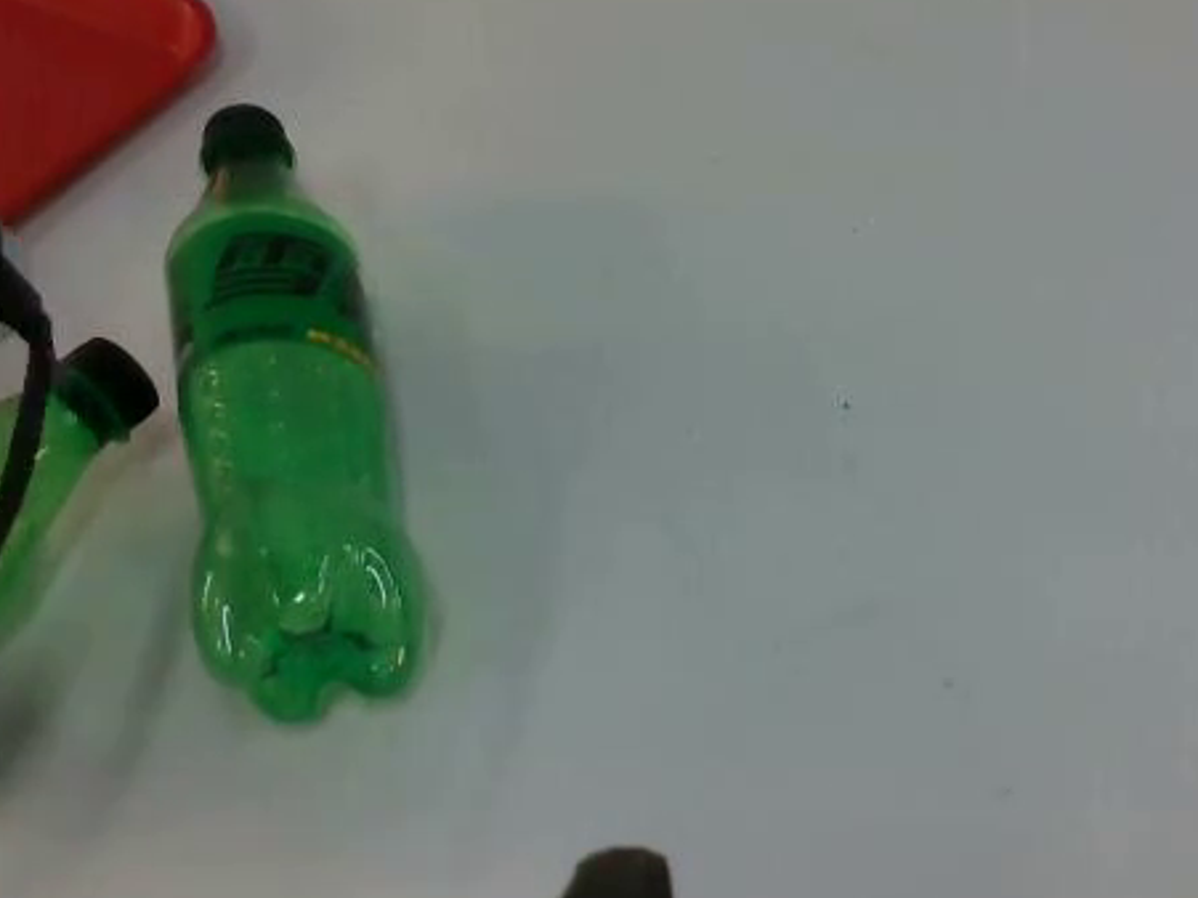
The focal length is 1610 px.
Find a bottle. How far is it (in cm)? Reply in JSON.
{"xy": [306, 583], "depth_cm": 43.5}
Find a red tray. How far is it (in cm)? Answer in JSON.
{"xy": [46, 30], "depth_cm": 66.3}
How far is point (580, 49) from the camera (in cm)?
66.2
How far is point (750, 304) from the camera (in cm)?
56.2
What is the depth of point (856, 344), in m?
0.548
